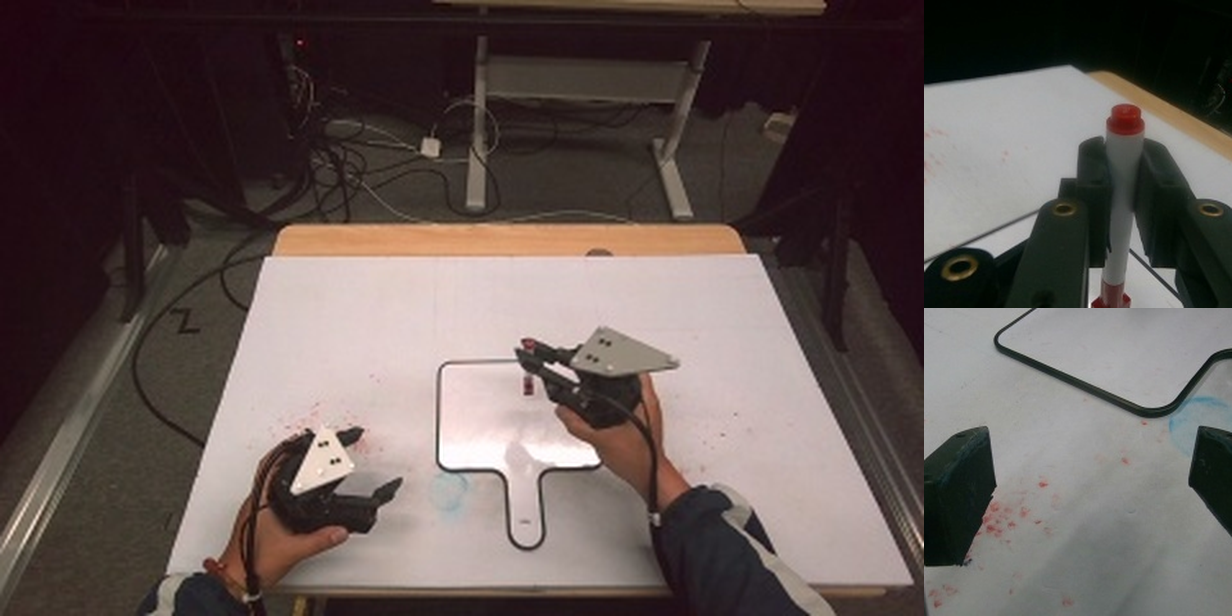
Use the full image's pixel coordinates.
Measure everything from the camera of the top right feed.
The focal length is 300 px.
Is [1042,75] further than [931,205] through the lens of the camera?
Yes

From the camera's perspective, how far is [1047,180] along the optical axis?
0.975ft

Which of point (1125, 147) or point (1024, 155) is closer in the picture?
point (1125, 147)

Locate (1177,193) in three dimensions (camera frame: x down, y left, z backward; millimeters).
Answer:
(10, -25, -74)

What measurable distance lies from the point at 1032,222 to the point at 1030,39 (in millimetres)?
928

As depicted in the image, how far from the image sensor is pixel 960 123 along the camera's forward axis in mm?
362

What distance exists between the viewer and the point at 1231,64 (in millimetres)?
1723

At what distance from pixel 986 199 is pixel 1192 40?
1.487m

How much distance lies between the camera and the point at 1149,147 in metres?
0.094

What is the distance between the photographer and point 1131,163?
0.090 meters

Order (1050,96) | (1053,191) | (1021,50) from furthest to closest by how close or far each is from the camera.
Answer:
(1021,50)
(1050,96)
(1053,191)

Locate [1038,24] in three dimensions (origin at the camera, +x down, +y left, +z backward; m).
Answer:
(-0.447, 0.136, -1.040)

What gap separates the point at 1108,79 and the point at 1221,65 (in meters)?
1.413

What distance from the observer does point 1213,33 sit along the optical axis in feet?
4.829

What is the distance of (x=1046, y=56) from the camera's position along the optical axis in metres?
1.128

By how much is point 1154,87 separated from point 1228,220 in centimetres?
156.8

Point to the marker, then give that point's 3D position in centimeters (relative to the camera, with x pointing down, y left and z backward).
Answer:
(1123,189), at (1.1, -1.4, -9.4)

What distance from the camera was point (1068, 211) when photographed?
0.241 feet
